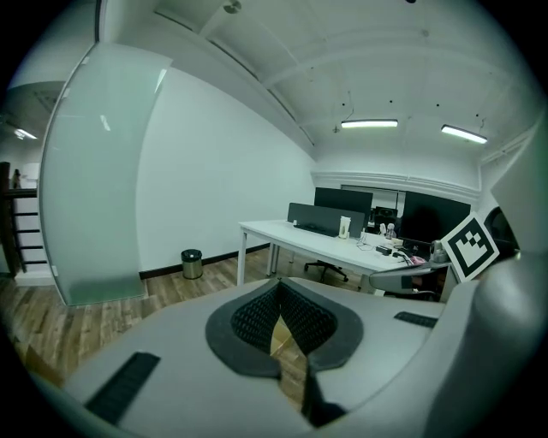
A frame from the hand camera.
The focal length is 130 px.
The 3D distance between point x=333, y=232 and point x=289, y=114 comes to 299.9 centimeters.
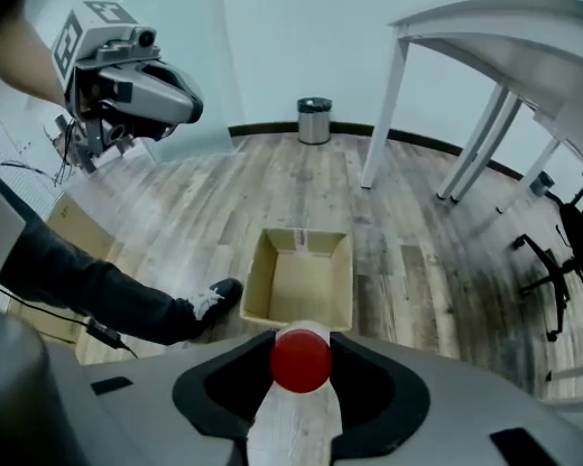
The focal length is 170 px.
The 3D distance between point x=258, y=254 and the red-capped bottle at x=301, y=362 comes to 45.9 centimeters.
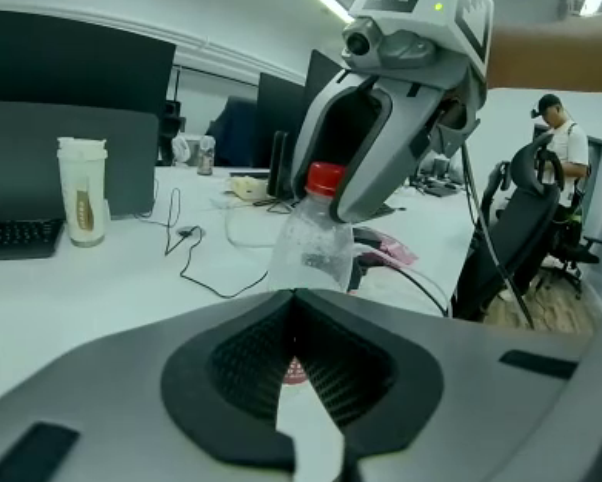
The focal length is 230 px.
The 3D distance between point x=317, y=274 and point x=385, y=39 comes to 17.9 centimeters.
